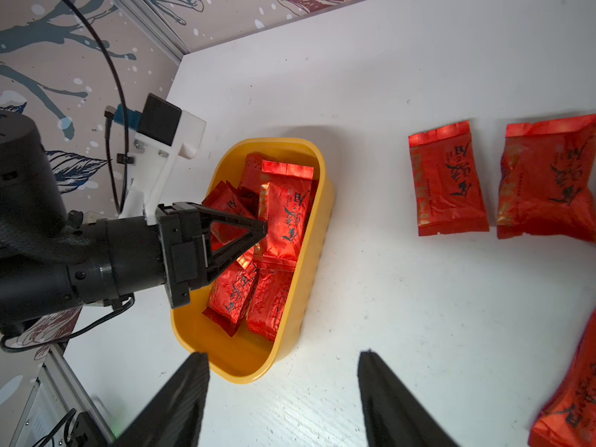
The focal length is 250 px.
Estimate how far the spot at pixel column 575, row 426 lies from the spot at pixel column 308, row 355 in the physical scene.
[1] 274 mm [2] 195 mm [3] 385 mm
2
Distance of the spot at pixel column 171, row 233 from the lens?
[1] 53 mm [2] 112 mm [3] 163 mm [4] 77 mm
3
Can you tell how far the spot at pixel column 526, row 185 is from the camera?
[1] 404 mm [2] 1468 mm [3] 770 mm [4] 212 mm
4
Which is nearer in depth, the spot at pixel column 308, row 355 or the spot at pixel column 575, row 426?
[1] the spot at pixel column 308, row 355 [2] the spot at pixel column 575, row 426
2
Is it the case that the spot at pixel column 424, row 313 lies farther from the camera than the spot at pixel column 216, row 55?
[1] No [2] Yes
1
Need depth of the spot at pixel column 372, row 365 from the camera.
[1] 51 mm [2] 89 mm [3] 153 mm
2
